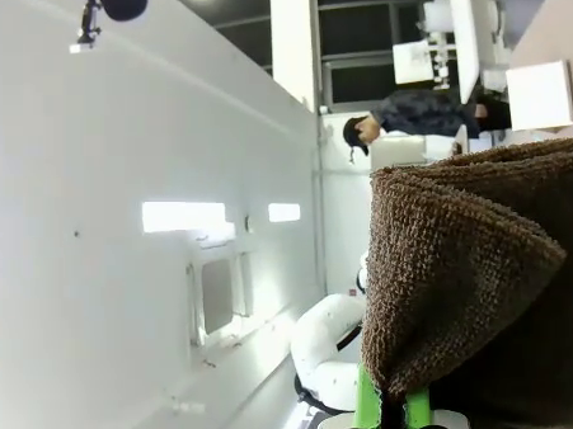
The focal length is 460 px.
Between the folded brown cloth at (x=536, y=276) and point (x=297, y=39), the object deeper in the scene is point (x=297, y=39).
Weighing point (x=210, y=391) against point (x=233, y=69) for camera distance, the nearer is point (x=210, y=391).
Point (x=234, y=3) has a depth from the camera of 5.9 metres.
